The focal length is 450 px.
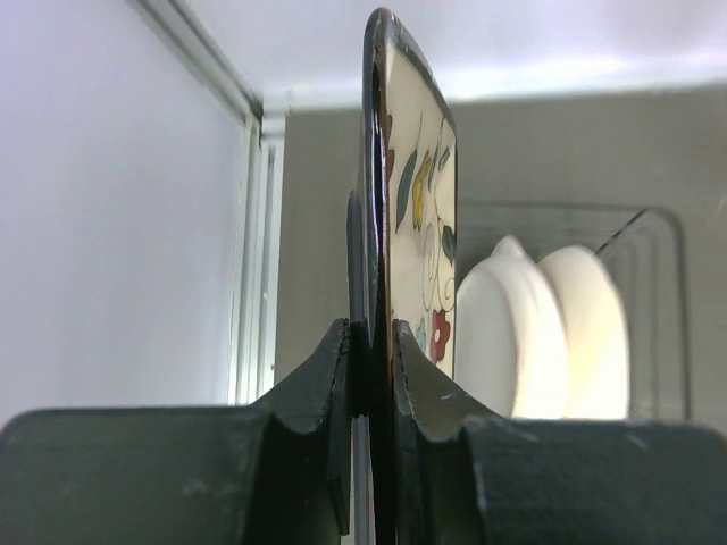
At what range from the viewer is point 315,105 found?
56.2cm

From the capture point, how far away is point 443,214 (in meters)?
0.228

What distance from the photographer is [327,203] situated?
0.532 meters

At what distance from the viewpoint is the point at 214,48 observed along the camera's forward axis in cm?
48.5

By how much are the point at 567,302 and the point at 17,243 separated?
14.33 inches

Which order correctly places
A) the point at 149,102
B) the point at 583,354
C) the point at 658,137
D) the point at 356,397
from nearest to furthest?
1. the point at 356,397
2. the point at 583,354
3. the point at 149,102
4. the point at 658,137

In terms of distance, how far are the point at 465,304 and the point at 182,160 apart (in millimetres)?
327

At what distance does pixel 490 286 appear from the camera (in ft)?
1.198

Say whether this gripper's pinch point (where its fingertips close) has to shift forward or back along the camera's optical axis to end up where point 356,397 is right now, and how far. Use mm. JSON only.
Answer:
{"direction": "back", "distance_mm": 35}

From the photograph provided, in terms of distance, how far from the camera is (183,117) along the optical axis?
0.467 metres

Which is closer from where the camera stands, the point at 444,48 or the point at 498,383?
the point at 498,383

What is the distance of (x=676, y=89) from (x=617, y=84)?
61 mm

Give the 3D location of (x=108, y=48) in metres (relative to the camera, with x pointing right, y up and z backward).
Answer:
(-0.212, 0.183, -0.356)

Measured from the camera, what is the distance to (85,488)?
0.031 m

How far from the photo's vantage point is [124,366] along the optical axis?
0.378 metres

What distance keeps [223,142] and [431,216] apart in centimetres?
43.3

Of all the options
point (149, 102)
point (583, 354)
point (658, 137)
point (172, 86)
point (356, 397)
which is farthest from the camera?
point (658, 137)

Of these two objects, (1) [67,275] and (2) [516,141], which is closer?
(1) [67,275]

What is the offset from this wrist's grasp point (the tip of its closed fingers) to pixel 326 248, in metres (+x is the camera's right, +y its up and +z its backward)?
(-0.051, 0.049, -0.374)

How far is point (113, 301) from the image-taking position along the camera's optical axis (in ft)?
1.198

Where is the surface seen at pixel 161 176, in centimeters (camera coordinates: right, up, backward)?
(-20.3, 9.5, -43.1)

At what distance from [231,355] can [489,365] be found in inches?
13.24

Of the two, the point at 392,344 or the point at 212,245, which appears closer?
the point at 392,344

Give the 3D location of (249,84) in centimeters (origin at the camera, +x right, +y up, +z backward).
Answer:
(-15.2, 24.0, -56.1)

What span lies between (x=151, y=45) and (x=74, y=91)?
0.117 metres

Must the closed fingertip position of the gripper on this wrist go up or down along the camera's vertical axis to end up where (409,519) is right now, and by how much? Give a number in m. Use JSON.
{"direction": "down", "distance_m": 0.019}

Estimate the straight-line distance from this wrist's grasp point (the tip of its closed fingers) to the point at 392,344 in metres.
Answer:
0.033
